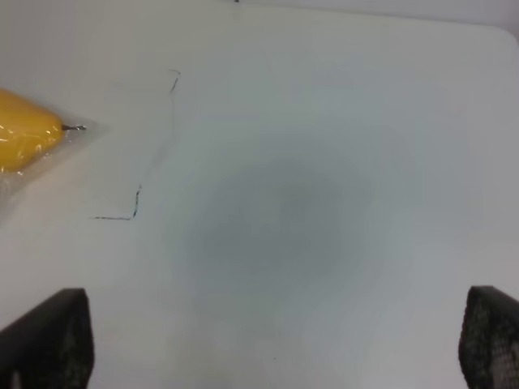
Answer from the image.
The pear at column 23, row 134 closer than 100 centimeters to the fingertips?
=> yes
